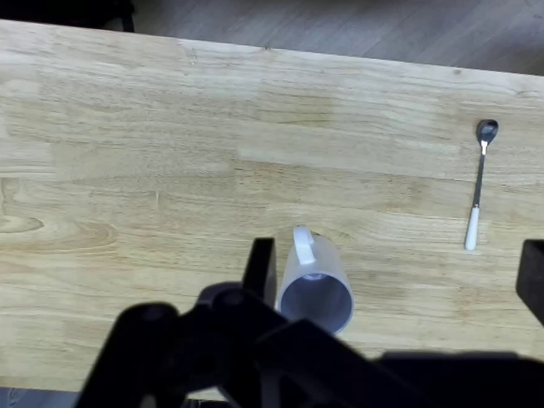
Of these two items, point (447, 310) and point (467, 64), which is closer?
point (447, 310)

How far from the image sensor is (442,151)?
22.07 inches

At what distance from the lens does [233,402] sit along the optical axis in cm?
11.2

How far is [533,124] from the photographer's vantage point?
1.777ft

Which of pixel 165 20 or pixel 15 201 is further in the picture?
pixel 165 20

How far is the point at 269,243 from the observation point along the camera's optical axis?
15.6cm

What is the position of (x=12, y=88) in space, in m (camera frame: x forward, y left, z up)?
(0.579, 0.311, 0.139)

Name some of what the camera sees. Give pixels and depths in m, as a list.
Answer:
- spoon (479,184): 0.565 m

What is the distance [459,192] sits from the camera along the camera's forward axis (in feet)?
1.886

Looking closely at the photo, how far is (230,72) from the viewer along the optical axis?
1.815 ft

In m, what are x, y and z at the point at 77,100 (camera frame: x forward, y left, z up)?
(0.577, 0.235, 0.126)

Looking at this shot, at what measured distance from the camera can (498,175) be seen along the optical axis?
0.564 metres

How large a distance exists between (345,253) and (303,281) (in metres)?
0.077

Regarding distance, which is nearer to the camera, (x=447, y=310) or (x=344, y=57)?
(x=344, y=57)

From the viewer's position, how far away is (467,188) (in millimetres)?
572

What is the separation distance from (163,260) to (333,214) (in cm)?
24.1

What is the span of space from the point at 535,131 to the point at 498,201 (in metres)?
0.099

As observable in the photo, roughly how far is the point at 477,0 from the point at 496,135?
78.9 centimetres
